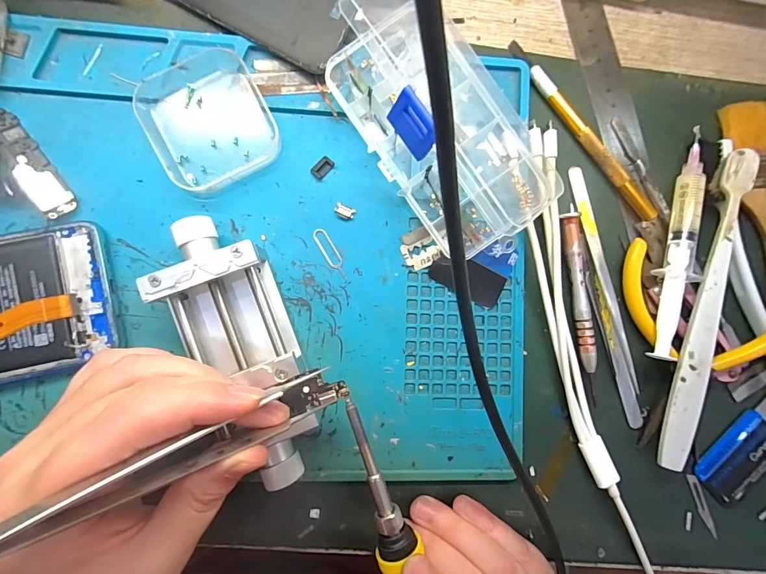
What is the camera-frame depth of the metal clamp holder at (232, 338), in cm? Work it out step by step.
Edge pixels: (172, 223), (310, 431)
True size parallel to the image plane ~ 12.9 cm
Size in the image = sqrt((310 - 172)**2 + (431 - 223)**2) = 250 px
Focal length ~ 370 px
Distance from the camera = focal length * true size / size in the image = 370 * 12.9 / 250 = 19.1 cm
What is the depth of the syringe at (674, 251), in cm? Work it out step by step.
Edge pixels: (700, 147), (649, 357)
True size parallel to the image plane ~ 12.8 cm
Size in the image = sqrt((700 - 649)**2 + (357 - 147)**2) = 216 px
Distance from the camera = focal length * true size / size in the image = 370 * 12.8 / 216 = 21.9 cm
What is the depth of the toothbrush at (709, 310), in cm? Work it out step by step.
Edge pixels: (744, 149), (669, 470)
True size parallel to the image plane ~ 19.1 cm
Size in the image = sqrt((744 - 669)**2 + (470 - 149)**2) = 330 px
Distance from the camera = focal length * true size / size in the image = 370 * 19.1 / 330 = 21.4 cm
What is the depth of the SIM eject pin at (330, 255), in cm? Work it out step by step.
Edge pixels: (315, 229), (344, 276)
True size parallel to the image plane ~ 3.2 cm
Size in the image = sqrt((344 - 315)**2 + (276 - 229)**2) = 55 px
Distance from the camera = focal length * true size / size in the image = 370 * 3.2 / 55 = 21.5 cm
